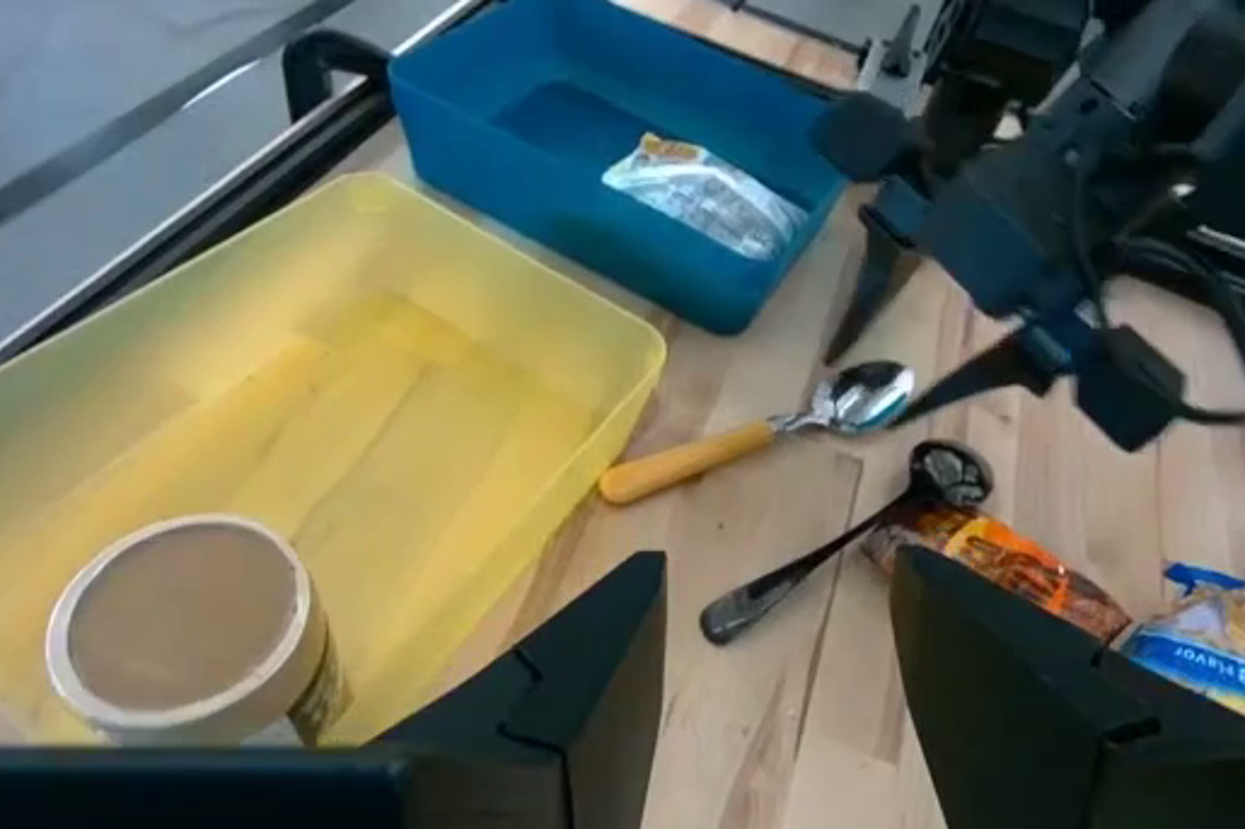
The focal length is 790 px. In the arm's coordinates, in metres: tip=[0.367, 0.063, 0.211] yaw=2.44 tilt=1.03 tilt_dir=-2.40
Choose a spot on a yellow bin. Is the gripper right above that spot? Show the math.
Yellow bin: at (361, 385)
Where the gripper would land: below the picture
Gap right in the picture ≈ -0.141 m
Gap up in the picture ≈ 0.208 m
Picture right, in the arm's axes = (cos(yaw), sin(yaw)) = (cos(2.44), sin(2.44)) = (-0.764, 0.645)
Picture up, in the arm's axes = (-sin(yaw), cos(yaw)) = (-0.645, -0.764)
Move = gap right × picture right + gap up × picture up = -0.141 × (-0.764, 0.645) + 0.208 × (-0.645, -0.764) = (-0.026, -0.250) m
Target = tip + move = (0.367, 0.063) + (-0.026, -0.250) = (0.341, -0.187) m
Length of the move = √((-0.026)² + (-0.250)²) = 0.251 m
Lined up (within 0.02 m)? 0.251 ≥ 0.02, so no
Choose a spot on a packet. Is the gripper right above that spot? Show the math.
Packet: at (941, 528)
Where the gripper would land: below the picture
Gap right in the picture ≈ 0.158 m
Gap up in the picture ≈ 0.163 m
Picture right, in the arm's axes = (cos(yaw), sin(yaw)) = (cos(2.44), sin(2.44)) = (-0.764, 0.645)
Picture up, in the arm's axes = (-sin(yaw), cos(yaw)) = (-0.645, -0.764)
Move = gap right × picture right + gap up × picture up = 0.158 × (-0.764, 0.645) + 0.163 × (-0.645, -0.764) = (-0.226, -0.023) m
Target = tip + move = (0.367, 0.063) + (-0.226, -0.023) = (0.141, 0.040) m
Length of the move = √((-0.226)² + (-0.023)²) = 0.227 m
Lined up (within 0.02 m)? 0.227 ≥ 0.02, so no
